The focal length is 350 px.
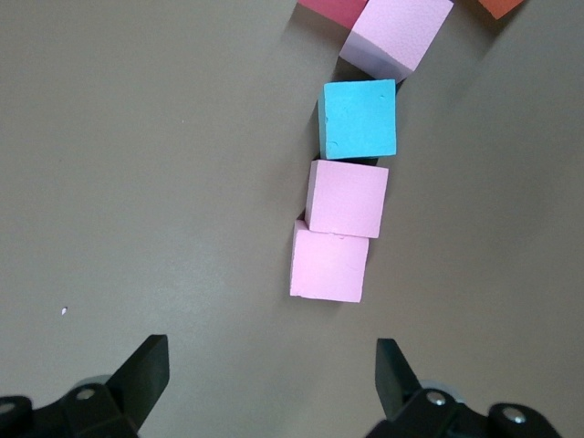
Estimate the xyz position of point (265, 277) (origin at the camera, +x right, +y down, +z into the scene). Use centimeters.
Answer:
(-3.1, 5.8, 37.2)

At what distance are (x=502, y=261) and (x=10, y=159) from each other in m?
0.514

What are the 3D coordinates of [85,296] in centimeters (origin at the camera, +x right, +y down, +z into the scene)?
(-22.0, 7.7, 36.8)

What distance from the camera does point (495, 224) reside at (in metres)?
0.371

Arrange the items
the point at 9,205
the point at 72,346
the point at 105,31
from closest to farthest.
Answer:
the point at 105,31 → the point at 9,205 → the point at 72,346

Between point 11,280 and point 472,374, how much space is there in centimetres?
50.8

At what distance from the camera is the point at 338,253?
30.8 centimetres

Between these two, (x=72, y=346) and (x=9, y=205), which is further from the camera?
(x=72, y=346)

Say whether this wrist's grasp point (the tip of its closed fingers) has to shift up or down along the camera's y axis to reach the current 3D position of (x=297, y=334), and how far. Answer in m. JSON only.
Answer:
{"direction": "down", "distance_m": 0.059}

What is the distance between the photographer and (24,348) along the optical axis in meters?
0.375

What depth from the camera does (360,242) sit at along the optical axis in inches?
12.12

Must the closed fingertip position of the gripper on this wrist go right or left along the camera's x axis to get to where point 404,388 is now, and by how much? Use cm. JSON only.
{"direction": "right", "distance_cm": 4.6}

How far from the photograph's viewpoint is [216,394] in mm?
391

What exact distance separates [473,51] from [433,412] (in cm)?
35.6

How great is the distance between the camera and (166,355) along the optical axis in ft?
0.487

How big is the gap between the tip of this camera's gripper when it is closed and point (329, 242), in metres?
0.155

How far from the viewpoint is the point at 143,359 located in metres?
0.127

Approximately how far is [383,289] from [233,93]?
0.253 metres

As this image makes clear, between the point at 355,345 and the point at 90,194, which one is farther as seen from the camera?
the point at 355,345

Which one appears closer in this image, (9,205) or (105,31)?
(105,31)

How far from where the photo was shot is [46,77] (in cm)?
33.4

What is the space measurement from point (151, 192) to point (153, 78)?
110 mm

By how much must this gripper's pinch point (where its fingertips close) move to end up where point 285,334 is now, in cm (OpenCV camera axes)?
(0.0, 5.8, 21.8)

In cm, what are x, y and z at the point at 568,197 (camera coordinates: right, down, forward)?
(28.7, -2.7, 36.9)

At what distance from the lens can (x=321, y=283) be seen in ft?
1.023

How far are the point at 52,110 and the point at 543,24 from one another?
0.483m

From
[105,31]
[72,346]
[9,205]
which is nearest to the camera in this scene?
[105,31]
